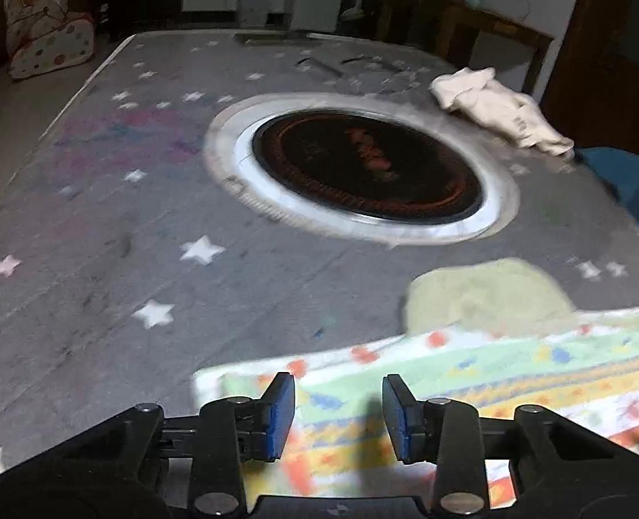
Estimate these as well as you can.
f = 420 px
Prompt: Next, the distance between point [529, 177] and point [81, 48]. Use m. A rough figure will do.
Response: 3.33 m

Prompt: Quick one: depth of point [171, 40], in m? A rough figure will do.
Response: 0.70 m

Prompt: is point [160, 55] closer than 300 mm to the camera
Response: no

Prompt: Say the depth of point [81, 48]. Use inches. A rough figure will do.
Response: 100 in

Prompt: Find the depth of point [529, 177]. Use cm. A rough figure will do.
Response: 44 cm

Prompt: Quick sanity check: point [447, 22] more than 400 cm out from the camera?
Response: no

